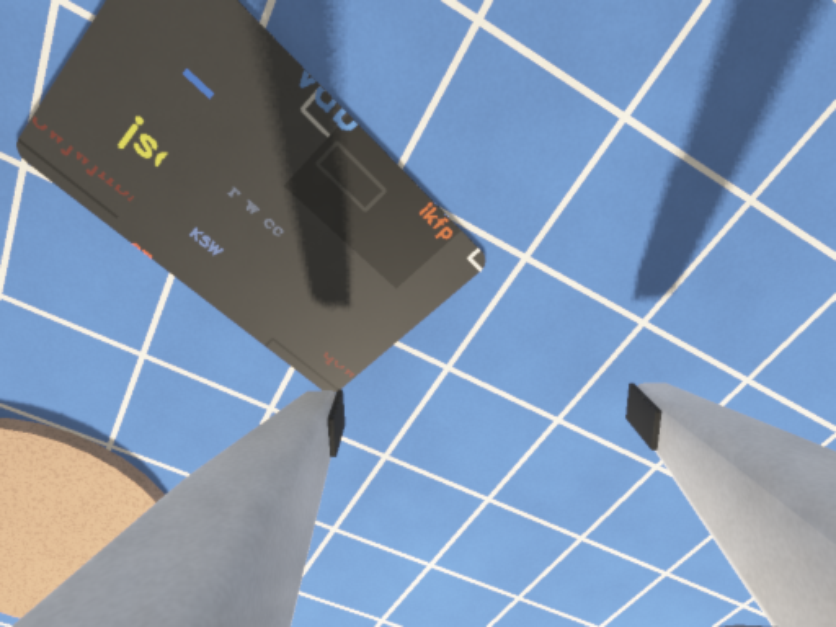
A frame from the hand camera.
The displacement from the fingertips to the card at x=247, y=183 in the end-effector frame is 5.1 cm left, 4.9 cm up and 0.3 cm forward.
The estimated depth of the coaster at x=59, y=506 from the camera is 14.8 cm.
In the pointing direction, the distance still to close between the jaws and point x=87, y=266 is 0.8 cm.
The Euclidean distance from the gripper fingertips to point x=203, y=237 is 7.3 cm.
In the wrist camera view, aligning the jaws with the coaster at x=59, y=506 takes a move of 11.8 cm left and 4.2 cm down.
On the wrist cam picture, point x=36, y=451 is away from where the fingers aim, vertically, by 2.1 cm down.
